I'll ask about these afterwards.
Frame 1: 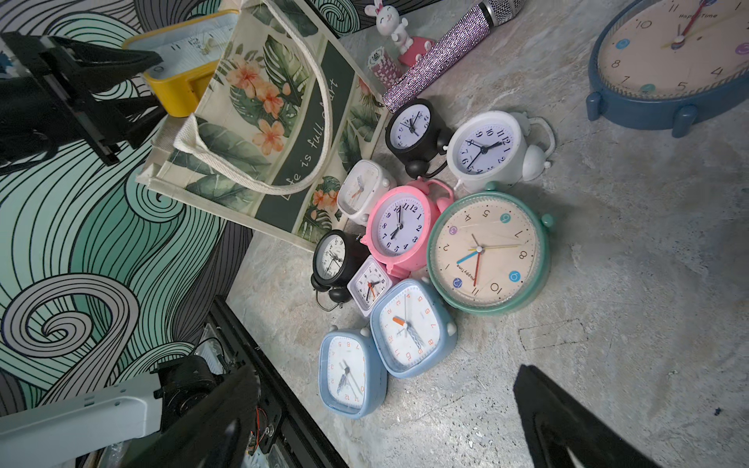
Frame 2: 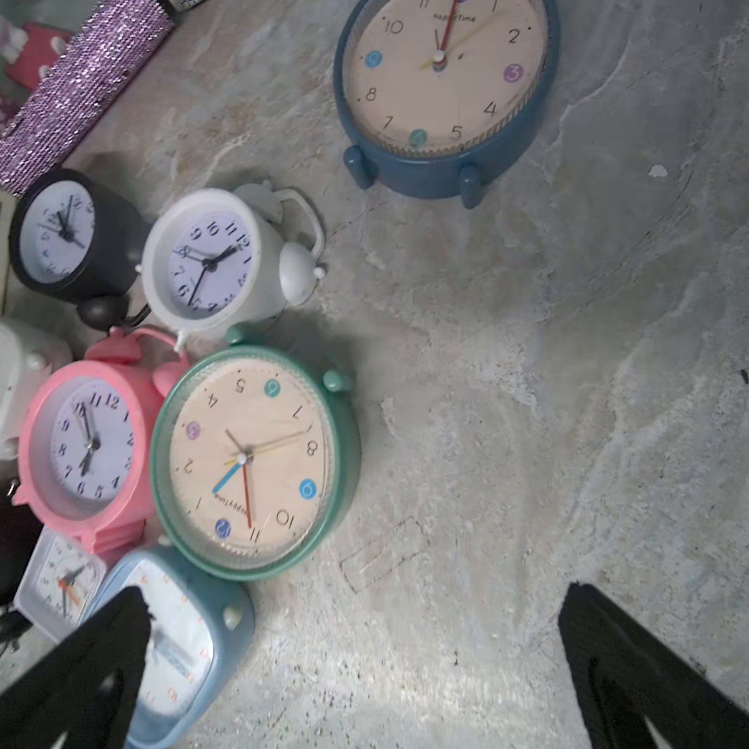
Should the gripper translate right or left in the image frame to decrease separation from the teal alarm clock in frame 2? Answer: Left.
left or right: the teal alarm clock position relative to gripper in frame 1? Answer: Right.
